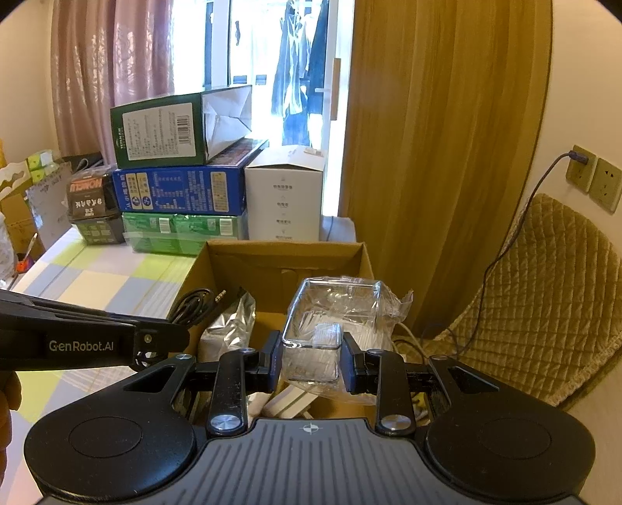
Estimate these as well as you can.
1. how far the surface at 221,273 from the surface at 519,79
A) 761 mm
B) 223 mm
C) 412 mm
A
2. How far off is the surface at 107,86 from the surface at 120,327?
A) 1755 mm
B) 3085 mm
A
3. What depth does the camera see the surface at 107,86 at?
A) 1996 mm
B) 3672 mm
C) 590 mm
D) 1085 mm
D
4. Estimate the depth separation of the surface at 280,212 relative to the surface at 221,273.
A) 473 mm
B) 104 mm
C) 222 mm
B
